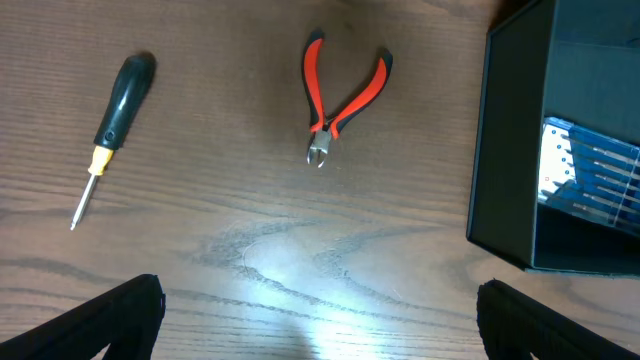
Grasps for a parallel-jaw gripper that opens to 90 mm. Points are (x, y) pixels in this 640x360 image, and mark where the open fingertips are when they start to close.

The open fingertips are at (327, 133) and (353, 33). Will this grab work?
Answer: No

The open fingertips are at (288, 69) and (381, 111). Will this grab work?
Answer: Yes

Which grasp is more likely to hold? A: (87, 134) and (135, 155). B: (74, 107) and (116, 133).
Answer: A

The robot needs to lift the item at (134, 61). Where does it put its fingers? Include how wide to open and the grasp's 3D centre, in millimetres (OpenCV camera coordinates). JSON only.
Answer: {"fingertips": [[90, 134], [134, 153]], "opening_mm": 38, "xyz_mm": [-172, -30, 264]}

